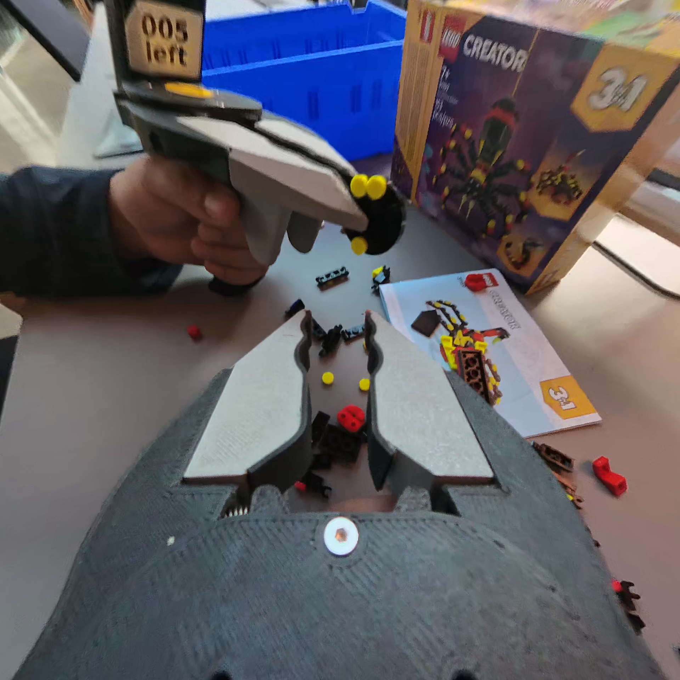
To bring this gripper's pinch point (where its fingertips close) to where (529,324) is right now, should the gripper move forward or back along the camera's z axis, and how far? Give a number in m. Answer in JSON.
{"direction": "forward", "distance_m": 0.060}

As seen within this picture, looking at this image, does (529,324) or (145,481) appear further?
(529,324)

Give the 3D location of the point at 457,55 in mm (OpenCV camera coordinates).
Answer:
(81, -195, 196)

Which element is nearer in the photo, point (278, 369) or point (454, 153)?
point (278, 369)

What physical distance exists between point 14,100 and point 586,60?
4729mm

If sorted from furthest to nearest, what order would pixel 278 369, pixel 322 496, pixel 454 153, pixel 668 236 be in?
pixel 454 153
pixel 668 236
pixel 322 496
pixel 278 369

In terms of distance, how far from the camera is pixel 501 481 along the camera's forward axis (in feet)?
0.21

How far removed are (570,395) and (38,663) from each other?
0.24 metres

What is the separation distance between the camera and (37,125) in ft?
7.86

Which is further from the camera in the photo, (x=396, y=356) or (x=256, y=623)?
(x=396, y=356)

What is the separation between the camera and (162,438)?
2.79 inches

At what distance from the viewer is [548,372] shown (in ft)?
0.63

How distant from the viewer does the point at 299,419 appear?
0.08 meters

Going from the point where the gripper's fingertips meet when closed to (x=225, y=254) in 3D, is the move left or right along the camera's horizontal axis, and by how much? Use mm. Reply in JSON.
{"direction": "left", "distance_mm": 77}

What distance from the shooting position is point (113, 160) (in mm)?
387

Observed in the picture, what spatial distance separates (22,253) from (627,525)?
0.43 meters

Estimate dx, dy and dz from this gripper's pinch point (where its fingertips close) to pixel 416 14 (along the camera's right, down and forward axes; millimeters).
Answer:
(57, -229, 60)

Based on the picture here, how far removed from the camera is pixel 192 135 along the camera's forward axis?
4.76 inches

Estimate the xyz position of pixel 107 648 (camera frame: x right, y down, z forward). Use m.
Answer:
(-0.031, 0.041, 0.038)

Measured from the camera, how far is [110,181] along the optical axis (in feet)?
0.65

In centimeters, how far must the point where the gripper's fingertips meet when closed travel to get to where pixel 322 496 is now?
10.2

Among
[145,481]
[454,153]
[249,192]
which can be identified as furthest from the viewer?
[454,153]

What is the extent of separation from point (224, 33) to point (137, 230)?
355mm

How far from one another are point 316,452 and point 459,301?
0.513 ft

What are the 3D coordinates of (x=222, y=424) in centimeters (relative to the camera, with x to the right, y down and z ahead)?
(-3.1, 2.2, 7.5)

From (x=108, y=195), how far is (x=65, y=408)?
0.497ft

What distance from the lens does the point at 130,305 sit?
0.807 ft
